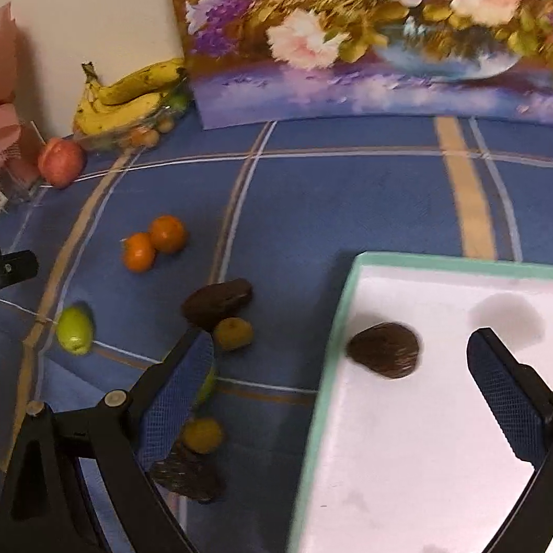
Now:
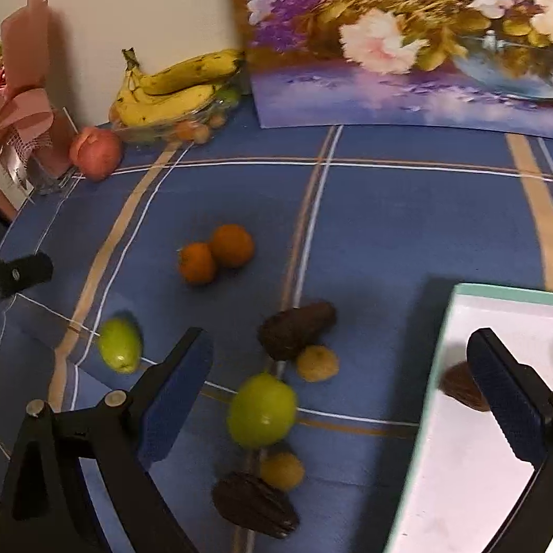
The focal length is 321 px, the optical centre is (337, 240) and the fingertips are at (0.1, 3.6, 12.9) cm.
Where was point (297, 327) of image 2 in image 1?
[215, 303]
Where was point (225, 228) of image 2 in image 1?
[161, 219]
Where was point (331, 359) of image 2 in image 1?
[246, 331]
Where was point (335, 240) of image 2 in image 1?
[258, 224]
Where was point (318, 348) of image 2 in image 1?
[233, 320]
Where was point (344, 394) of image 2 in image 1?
[259, 363]
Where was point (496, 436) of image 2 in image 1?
[407, 405]
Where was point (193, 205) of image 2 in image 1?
[141, 202]
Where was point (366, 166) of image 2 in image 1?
[291, 156]
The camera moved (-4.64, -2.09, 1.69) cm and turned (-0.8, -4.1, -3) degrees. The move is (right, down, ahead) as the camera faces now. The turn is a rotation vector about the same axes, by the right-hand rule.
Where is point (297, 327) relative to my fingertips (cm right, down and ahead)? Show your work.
Match in image 1: (215, 303)
Lens distortion: too large to triangulate
Depth ≈ 19.9 cm
Right of the camera ≈ -2.6 cm
Down from the camera ≈ 5.6 cm
Offset = (right, down, depth) - fingertips = (-2.6, 5.6, 19.9) - (0.1, 3.6, 12.9) = (-2.7, 2.0, 7.0) cm
Would closing now pinch that exact spot? no
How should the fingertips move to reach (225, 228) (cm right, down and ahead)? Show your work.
Match in image 1: (161, 219)
Lens distortion: too large to triangulate
Depth ≈ 24.6 cm
Right of the camera ≈ -9.0 cm
Down from the camera ≈ -0.9 cm
Offset = (right, down, depth) - fingertips = (-9.0, -0.9, 24.6) - (0.1, 3.6, 12.9) = (-9.1, -4.5, 11.7) cm
Would closing now pinch that exact spot? no
